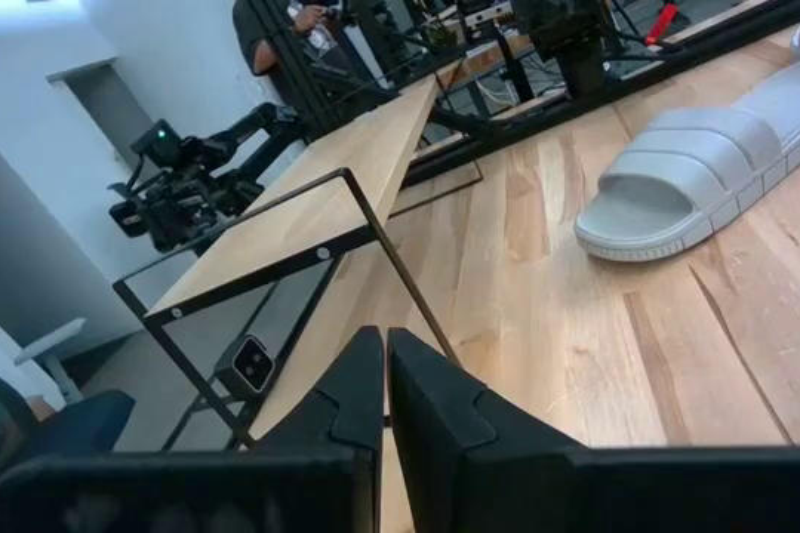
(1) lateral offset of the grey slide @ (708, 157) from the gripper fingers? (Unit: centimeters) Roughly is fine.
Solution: Roughly 24 centimetres right.
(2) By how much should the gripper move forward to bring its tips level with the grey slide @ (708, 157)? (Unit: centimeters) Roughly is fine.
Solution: Something like 24 centimetres.
